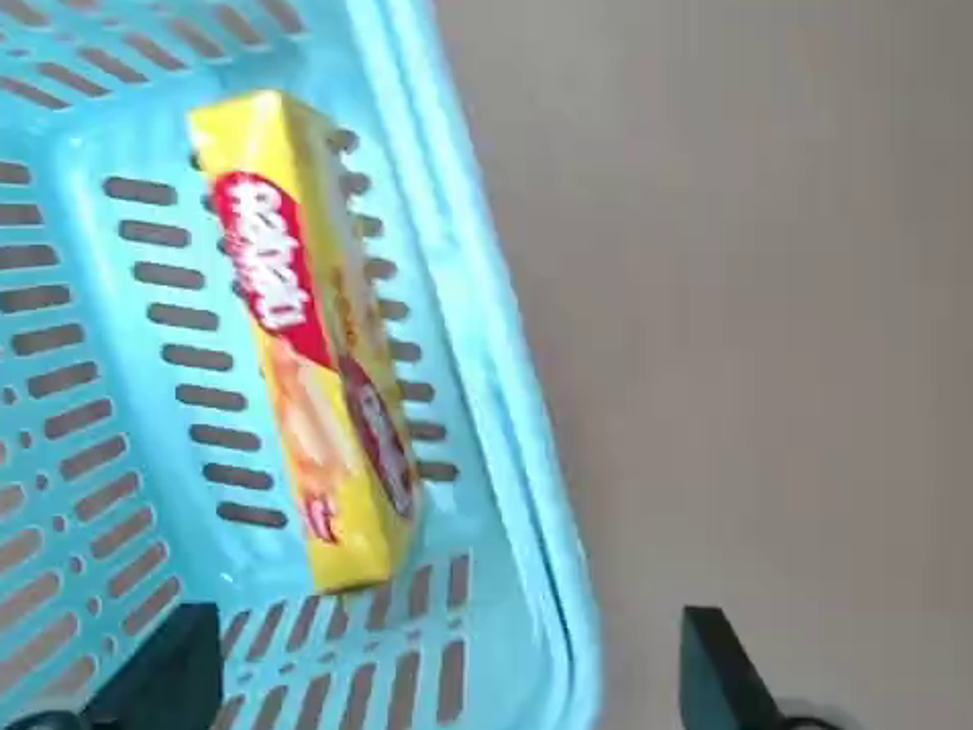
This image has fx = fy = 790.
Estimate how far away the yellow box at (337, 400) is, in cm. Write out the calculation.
True size ~ 19.5 cm
Endpoints: (253, 95), (386, 578)
Apparent size = sqrt((386 - 253)**2 + (578 - 95)**2) = 501 px
Depth = focal length * true size / apparent size = 790 * 19.5 / 501 = 30.7 cm
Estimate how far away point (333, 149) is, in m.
0.369
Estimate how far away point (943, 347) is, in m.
0.401
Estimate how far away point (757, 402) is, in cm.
40.7
